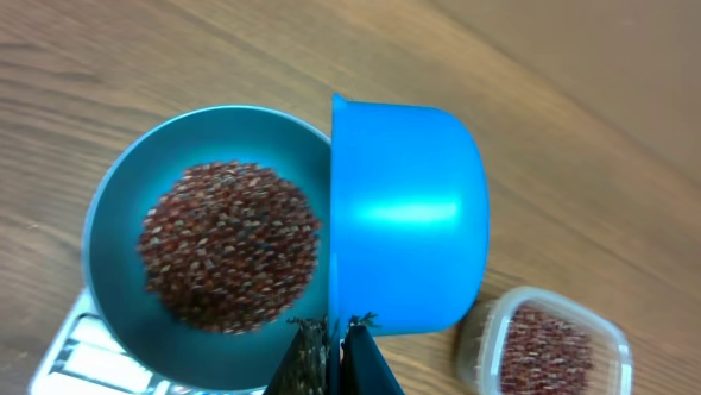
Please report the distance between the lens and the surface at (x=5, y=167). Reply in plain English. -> Along the camera's viewing axis, the surface at (x=5, y=167) is 269 mm out.
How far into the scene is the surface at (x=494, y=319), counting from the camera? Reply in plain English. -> The depth of the surface at (x=494, y=319) is 321 mm.
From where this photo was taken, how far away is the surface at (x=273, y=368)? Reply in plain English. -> The camera sees the surface at (x=273, y=368) at a depth of 231 mm.
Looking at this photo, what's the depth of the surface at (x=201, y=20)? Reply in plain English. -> The z-distance from the camera to the surface at (x=201, y=20) is 339 mm.
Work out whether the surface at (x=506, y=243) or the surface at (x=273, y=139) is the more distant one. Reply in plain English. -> Between the surface at (x=506, y=243) and the surface at (x=273, y=139), the greater distance from the camera belongs to the surface at (x=506, y=243).
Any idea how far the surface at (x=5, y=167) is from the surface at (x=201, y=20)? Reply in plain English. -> The actual distance between the surface at (x=5, y=167) and the surface at (x=201, y=20) is close to 191 mm.
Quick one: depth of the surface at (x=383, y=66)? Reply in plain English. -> Looking through the camera, the surface at (x=383, y=66) is about 403 mm away.
